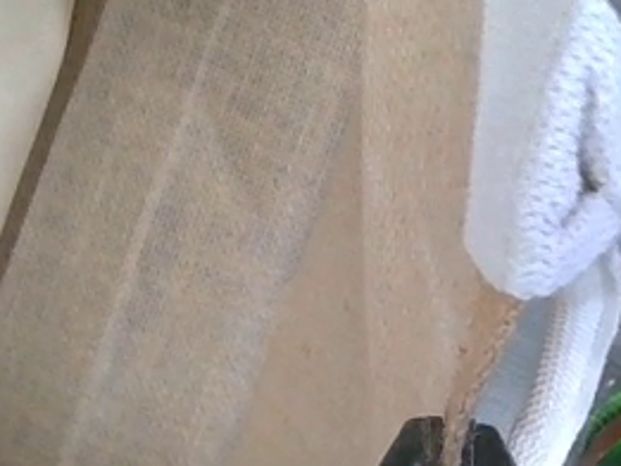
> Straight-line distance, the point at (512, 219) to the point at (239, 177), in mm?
About 247 millimetres
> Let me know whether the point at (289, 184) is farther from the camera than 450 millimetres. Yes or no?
No
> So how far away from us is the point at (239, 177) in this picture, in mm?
About 350 millimetres
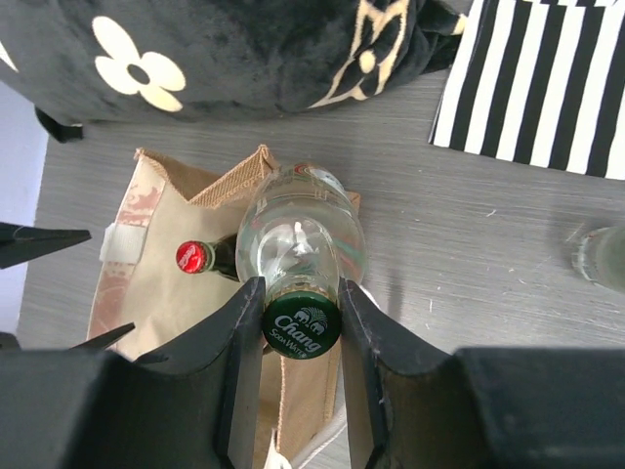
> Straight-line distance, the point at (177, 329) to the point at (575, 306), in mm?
About 459 millimetres
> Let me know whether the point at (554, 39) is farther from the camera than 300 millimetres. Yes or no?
Yes
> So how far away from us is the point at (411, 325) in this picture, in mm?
About 495 millimetres
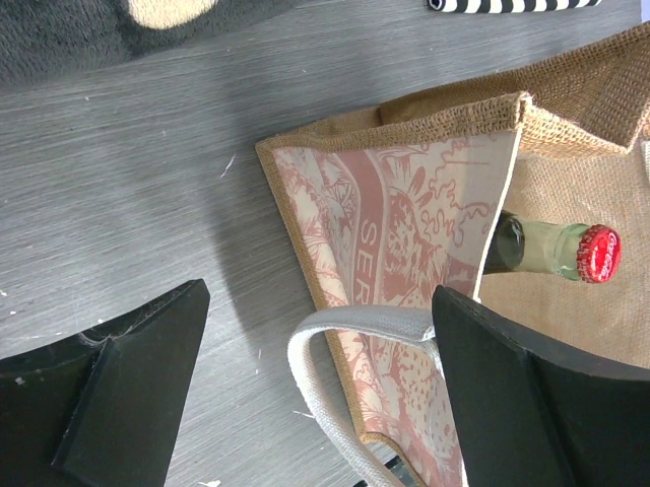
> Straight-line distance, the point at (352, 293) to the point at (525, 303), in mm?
About 180 millimetres
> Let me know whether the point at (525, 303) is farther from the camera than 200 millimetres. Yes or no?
Yes
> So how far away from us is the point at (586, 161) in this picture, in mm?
About 255 millimetres
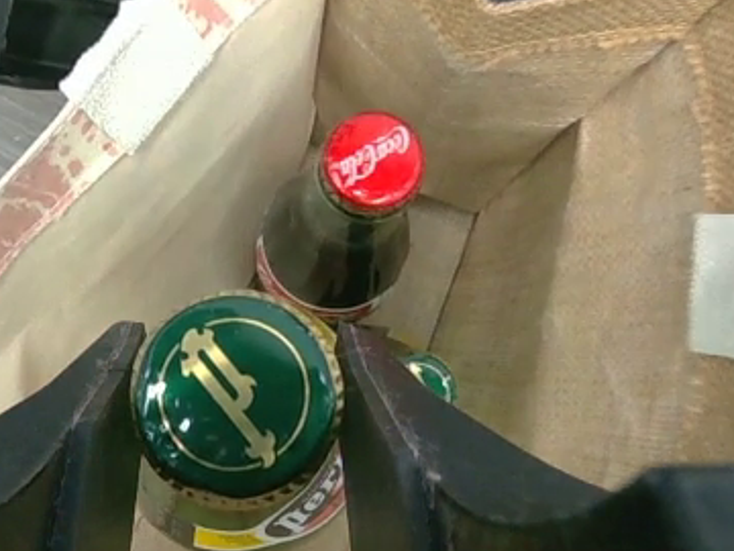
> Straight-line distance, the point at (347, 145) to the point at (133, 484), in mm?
About 109 millimetres
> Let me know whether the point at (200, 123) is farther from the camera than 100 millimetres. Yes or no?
Yes
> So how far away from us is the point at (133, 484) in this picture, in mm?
About 126 millimetres
